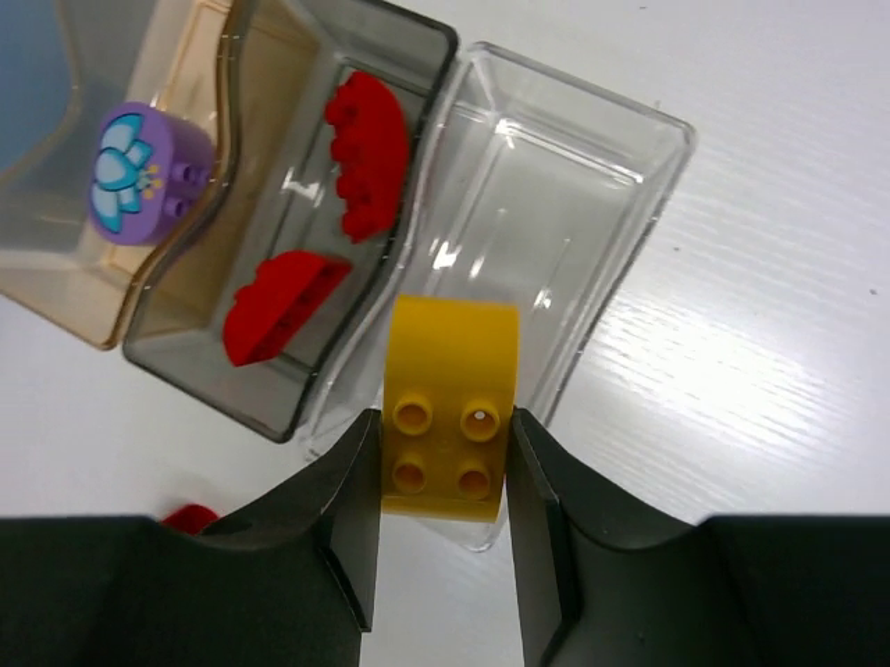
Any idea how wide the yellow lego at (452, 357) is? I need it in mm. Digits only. 30
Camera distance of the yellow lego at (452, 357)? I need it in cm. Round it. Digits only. 13
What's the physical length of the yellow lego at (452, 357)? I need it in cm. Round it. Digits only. 5
